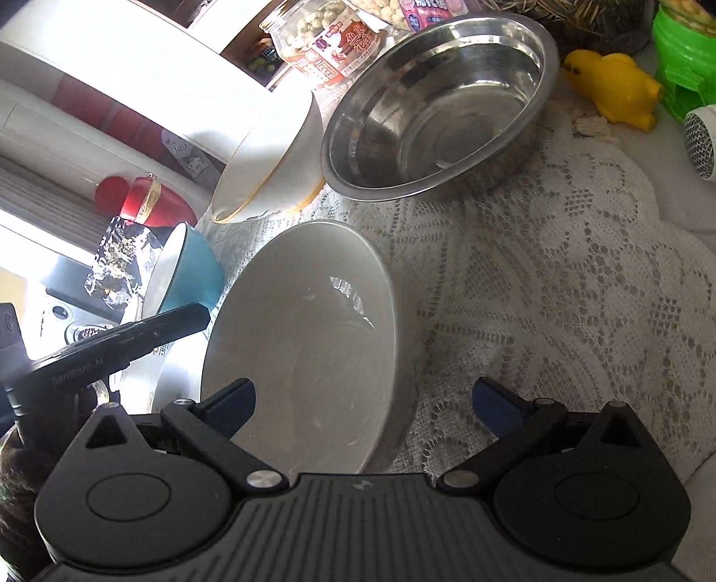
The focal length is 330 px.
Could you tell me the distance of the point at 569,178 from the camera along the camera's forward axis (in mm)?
148

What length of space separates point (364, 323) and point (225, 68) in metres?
1.608

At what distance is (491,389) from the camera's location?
11.0cm

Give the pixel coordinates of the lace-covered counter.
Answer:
(560,287)

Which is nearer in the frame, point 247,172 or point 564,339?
point 564,339

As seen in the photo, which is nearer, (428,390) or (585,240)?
(585,240)

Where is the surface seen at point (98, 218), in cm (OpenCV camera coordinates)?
(-131.8, -41.2, 123.7)

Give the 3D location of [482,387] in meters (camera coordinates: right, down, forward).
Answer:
(0.045, 0.032, 0.117)

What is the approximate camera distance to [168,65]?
1047 mm

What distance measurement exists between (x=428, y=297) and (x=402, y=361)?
8.7 cm

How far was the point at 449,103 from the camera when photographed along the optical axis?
22.0 cm

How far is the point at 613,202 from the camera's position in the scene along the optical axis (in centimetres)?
12.4

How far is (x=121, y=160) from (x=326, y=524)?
182.9 cm

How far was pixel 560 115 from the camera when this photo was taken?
0.520 ft

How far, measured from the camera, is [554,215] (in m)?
0.149

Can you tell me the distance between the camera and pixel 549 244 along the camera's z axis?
0.148 m

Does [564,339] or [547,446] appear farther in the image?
[564,339]

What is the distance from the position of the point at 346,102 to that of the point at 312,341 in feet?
0.596
